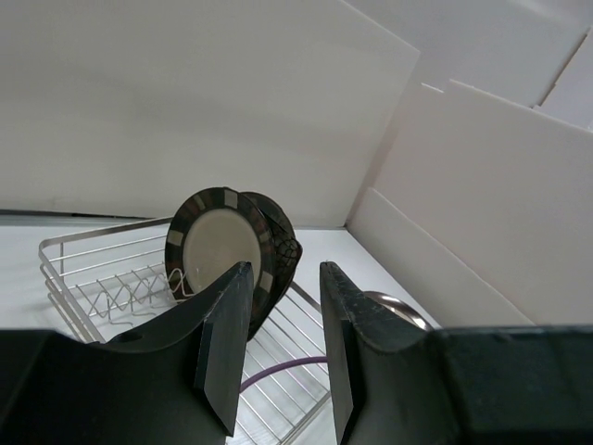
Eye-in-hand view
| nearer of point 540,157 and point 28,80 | Point 28,80 |
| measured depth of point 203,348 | 7.7 centimetres |
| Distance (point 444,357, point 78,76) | 71.6 centimetres |
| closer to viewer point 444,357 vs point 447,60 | Point 444,357 |
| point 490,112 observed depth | 84.6 centimetres |
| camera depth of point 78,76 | 58.6 centimetres |
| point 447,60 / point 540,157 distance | 43.2 centimetres |
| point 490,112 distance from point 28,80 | 91.8 centimetres |
